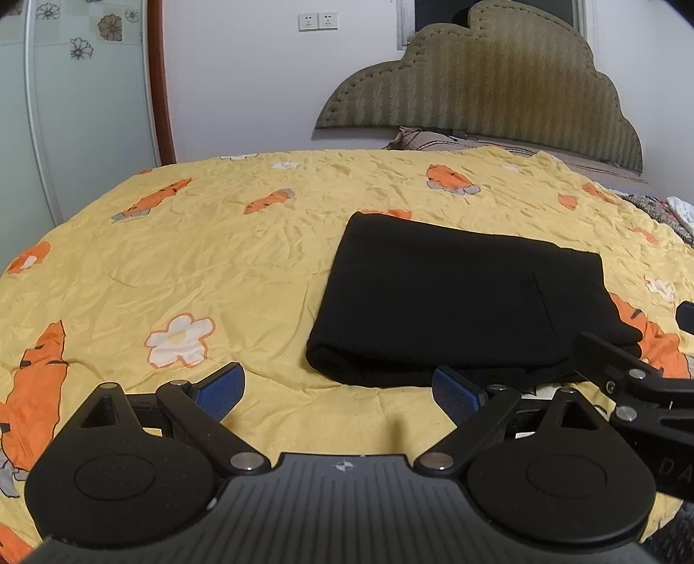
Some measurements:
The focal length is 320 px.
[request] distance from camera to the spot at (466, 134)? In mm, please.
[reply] 1363 mm.
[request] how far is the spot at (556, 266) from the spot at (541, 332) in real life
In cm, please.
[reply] 10.3 cm.
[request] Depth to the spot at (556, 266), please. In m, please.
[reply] 0.272 m.
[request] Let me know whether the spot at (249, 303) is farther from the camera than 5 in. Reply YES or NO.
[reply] YES.
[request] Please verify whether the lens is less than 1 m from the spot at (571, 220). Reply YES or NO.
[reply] YES.
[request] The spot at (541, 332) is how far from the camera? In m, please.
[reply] 0.212 m.
